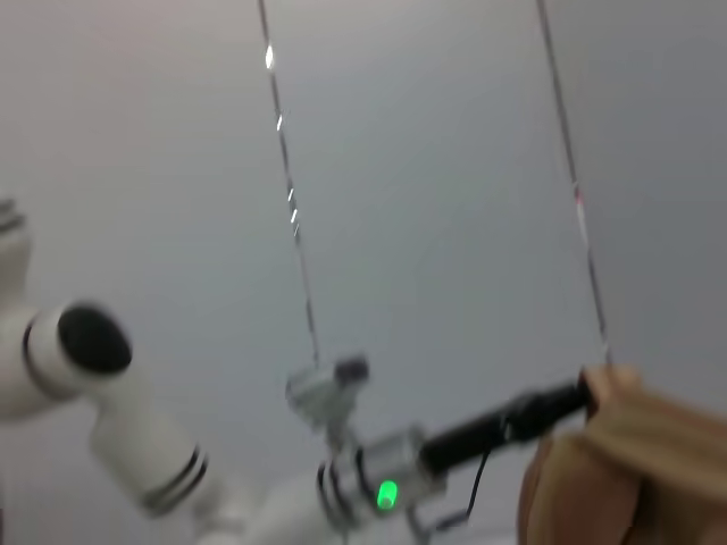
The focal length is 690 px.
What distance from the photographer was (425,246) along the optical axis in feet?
2.991

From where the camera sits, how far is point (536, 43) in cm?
97.2

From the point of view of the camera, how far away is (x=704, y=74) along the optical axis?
726 millimetres

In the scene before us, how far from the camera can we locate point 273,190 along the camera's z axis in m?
0.880

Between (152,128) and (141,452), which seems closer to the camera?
(141,452)

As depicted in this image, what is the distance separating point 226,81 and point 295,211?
0.616ft

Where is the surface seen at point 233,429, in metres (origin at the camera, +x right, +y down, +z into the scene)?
(-0.168, 0.190, 0.841)

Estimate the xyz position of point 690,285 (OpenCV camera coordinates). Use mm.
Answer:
(355, 13, 774)

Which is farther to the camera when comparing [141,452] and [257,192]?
[257,192]

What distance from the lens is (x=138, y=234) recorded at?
2.757 ft

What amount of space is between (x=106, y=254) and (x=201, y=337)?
0.493ft

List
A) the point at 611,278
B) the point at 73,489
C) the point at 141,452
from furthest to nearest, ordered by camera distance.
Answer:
the point at 611,278
the point at 73,489
the point at 141,452

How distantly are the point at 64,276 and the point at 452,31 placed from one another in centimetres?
59.8

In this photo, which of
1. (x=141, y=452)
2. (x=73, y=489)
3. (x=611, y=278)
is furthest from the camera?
(x=611, y=278)

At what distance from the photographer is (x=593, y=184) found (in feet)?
3.037

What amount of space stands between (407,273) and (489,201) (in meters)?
0.152

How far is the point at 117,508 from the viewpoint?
81.4 cm

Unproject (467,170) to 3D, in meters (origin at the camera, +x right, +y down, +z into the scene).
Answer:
(0.131, -0.140, 0.934)

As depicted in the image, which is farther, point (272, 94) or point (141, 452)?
point (272, 94)

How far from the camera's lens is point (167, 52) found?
2.858 ft

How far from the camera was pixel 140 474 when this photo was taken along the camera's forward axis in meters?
0.506

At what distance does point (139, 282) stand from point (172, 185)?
125mm

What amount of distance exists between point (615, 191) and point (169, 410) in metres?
0.618
